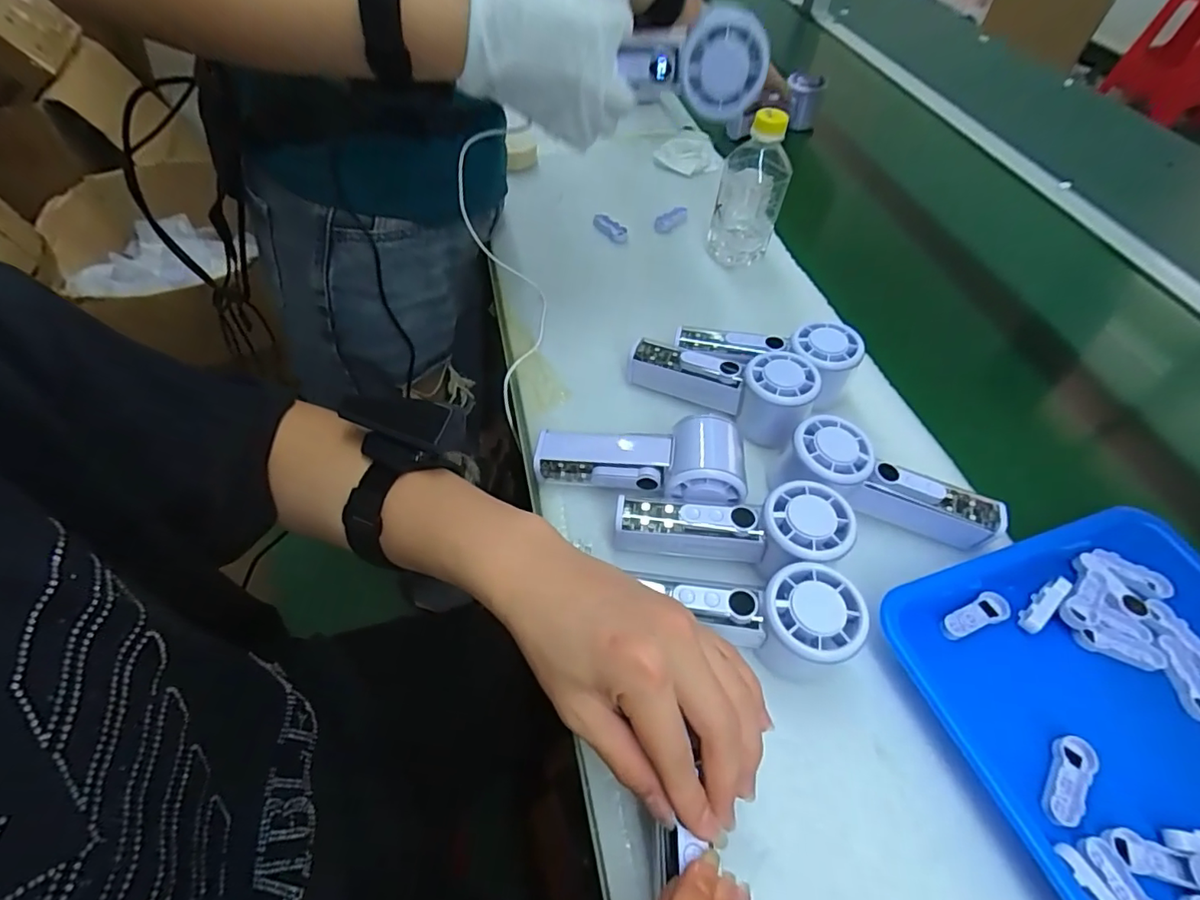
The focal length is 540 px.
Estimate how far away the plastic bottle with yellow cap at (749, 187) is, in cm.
56.2
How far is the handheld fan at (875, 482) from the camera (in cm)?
39.9
